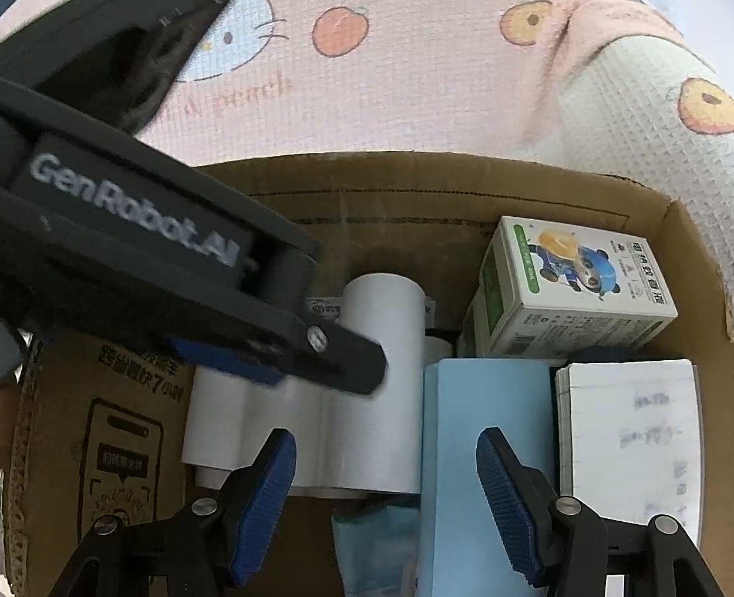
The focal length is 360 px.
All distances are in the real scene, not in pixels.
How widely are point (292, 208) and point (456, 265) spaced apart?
8.2 centimetres

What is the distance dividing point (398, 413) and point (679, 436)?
123 millimetres

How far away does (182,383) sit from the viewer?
199mm

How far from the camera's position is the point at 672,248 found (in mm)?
126

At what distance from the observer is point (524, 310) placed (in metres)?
0.121

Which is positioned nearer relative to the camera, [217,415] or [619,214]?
[619,214]

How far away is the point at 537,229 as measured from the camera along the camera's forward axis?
13.8 cm

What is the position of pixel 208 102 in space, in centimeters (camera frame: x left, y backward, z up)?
(20.6, -38.4, 25.9)

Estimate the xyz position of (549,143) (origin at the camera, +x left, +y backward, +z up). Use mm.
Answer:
(-192, -325, 172)

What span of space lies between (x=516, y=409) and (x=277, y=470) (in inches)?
3.75

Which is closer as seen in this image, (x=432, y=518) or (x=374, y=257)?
(x=432, y=518)

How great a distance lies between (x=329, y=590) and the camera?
0.189 metres

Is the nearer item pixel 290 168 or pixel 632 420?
pixel 632 420

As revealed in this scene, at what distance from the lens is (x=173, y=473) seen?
174 millimetres

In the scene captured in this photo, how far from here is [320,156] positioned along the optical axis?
0.438 ft

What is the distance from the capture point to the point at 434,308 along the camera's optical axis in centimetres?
20.4

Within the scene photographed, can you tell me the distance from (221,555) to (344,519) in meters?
0.136

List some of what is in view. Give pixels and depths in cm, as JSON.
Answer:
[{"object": "cartoon panda", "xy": [579, 284], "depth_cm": 12.3}, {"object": "white notepad", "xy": [628, 447], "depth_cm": 9.6}, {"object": "pale blue packet", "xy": [376, 554], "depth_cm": 16.6}]
